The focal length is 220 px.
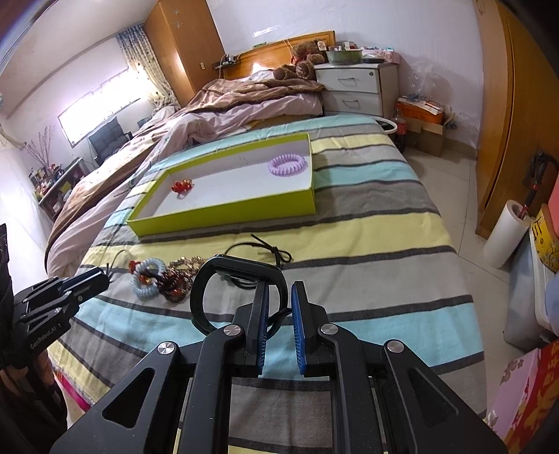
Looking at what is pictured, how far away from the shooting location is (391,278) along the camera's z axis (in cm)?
15.5

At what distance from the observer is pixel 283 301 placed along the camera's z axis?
125 millimetres

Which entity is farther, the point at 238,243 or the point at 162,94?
the point at 162,94

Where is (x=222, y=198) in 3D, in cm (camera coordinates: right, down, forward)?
(-7.8, -5.0, 29.1)

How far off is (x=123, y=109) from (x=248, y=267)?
10.403 ft

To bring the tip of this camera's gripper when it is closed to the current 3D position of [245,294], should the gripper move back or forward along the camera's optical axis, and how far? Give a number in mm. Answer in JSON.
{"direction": "forward", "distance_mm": 51}

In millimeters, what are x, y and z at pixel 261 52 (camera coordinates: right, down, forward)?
(-149, -1702, 1466)

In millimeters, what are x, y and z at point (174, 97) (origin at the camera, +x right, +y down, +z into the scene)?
(-1355, -1801, 2158)

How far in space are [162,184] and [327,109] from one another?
3.804ft

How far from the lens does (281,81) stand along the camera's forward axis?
1.109 meters

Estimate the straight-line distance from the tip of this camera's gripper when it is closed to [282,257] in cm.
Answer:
7.2

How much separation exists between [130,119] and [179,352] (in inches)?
125.02

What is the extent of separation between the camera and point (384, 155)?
0.881ft

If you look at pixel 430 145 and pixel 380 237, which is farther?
pixel 430 145

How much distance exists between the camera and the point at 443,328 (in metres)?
0.111

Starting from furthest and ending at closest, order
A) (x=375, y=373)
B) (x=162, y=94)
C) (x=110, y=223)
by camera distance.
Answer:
(x=162, y=94) > (x=110, y=223) > (x=375, y=373)

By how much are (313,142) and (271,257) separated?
0.240 meters

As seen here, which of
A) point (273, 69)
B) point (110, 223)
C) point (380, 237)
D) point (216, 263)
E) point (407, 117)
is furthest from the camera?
point (273, 69)

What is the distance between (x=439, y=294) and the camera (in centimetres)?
13.0

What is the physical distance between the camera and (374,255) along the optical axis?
17.3 centimetres

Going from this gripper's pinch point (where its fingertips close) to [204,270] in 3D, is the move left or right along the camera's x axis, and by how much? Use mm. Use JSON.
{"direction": "left", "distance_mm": 49}

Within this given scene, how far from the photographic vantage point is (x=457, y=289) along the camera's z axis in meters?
0.126

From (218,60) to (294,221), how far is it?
8.659 feet

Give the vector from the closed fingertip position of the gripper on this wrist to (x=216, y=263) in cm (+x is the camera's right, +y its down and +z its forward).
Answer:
(-4.0, -1.8, 0.3)

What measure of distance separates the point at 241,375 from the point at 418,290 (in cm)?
14.5

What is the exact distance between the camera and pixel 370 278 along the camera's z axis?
0.161 meters

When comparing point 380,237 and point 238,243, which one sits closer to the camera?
point 380,237
